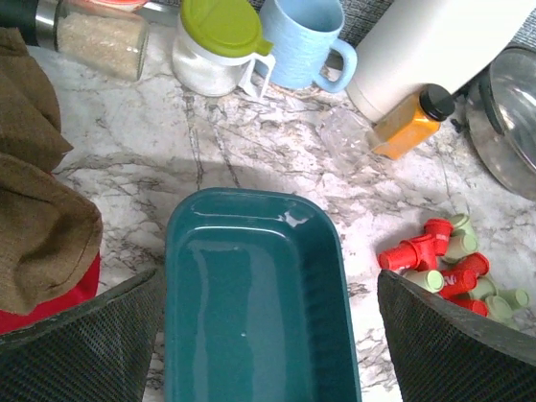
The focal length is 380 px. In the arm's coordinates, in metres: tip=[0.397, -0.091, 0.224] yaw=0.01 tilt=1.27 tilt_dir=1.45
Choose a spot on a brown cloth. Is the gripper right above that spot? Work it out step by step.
Brown cloth: pixel (34, 232)
Going straight down, the gripper lands at: (172, 330)
Gap right in the image ≈ -0.110 m
Gap up in the image ≈ 0.055 m
Image right, in the arm's axes = (cos(yaw), sin(yaw)) = (cos(0.01), sin(0.01)) = (1.000, 0.010)
Image up, in the arm's axes = (-sin(yaw), cos(yaw)) = (-0.010, 1.000)
Move = gap right × image right + gap up × image up = -0.110 × (1.000, 0.010) + 0.055 × (-0.010, 1.000) = (-0.111, 0.054) m
New position = tip + move = (0.397, -0.091) + (-0.111, 0.054) = (0.286, -0.037) m
Distance to move = √((-0.111)² + 0.054²) = 0.123 m
Lined up (within 0.02 m)? 0.123 ≥ 0.02, so no
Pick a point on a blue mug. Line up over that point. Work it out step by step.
Blue mug: pixel (303, 28)
Going straight down, the gripper lands at: (172, 330)
Gap right in the image ≈ 0.093 m
Gap up in the image ≈ 0.308 m
Image right, in the arm's axes = (cos(yaw), sin(yaw)) = (cos(0.01), sin(0.01)) = (1.000, 0.010)
Image up, in the arm's axes = (-sin(yaw), cos(yaw)) = (-0.010, 1.000)
Move = gap right × image right + gap up × image up = 0.093 × (1.000, 0.010) + 0.308 × (-0.010, 1.000) = (0.090, 0.309) m
New position = tip + move = (0.397, -0.091) + (0.090, 0.309) = (0.487, 0.218) m
Distance to move = √(0.090² + 0.309²) = 0.322 m
Lined up before moving (within 0.02 m)? 0.322 ≥ 0.02, so no
